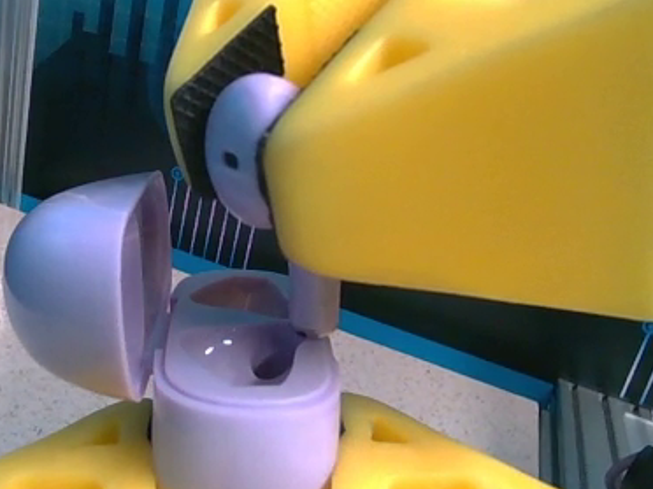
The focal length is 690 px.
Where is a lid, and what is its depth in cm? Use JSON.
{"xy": [86, 263], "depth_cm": 6.7}
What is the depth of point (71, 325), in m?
0.07
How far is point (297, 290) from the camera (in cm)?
7.4
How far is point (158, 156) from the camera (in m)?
0.86
